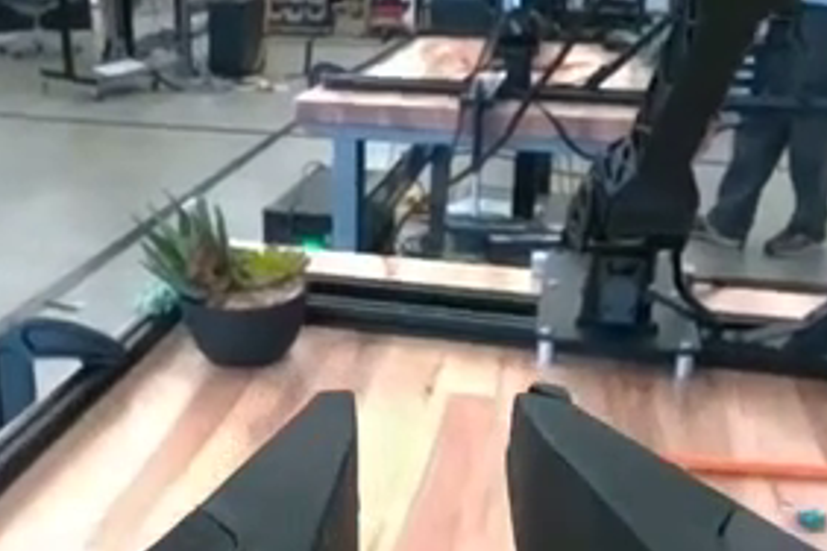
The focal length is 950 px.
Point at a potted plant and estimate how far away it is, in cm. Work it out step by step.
Pixel: (233, 282)
Opposite edges: (145, 248), (300, 330)
Size in pixels = √((300 - 145)² + (330 - 248)²) = 175 px
True size ≈ 13.5 cm
Distance from the camera = focal length × true size / size in pixels = 950 × 13.5 / 175 = 73.3 cm
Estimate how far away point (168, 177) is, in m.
4.26
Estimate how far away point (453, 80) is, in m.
1.91
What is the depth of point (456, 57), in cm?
218.7
